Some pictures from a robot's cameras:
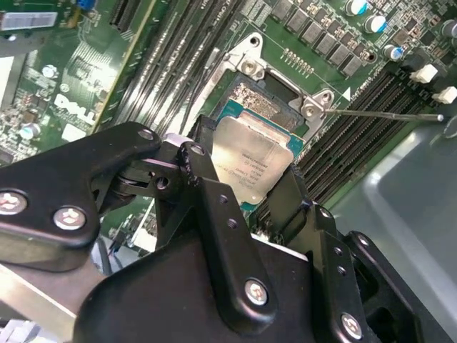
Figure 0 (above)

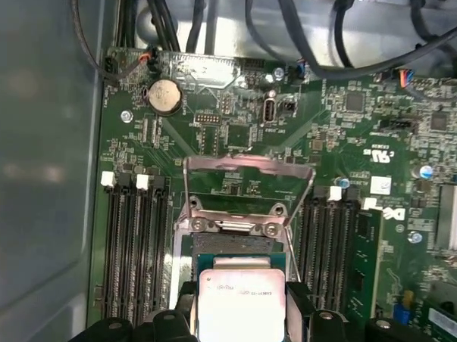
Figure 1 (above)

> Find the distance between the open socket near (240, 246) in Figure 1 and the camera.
18 cm
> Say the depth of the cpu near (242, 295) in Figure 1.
15 cm
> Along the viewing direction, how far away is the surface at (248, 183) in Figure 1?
20 cm
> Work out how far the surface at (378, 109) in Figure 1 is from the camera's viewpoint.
20 cm
